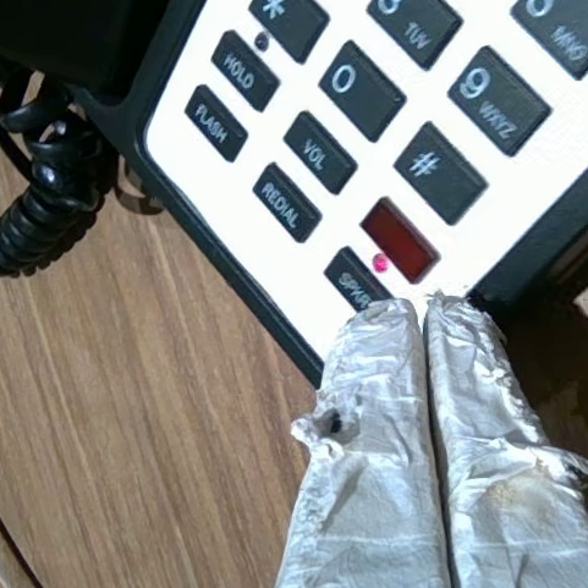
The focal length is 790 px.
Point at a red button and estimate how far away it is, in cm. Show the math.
Position in the image: (400, 238)
Edge pixels: (370, 211), (427, 271)
Span in the image = sqrt((427 - 370)^2 + (271 - 211)^2) = 83 px
True span: about 1.5 cm
Distance from the camera = focal length * true span / span in the image = 790 * 1.5 / 83 = 14.3 cm
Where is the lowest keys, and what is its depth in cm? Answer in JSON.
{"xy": [362, 93], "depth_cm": 13.5}
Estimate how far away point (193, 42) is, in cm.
15.3
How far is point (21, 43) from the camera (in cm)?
15.1
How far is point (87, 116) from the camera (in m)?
0.182
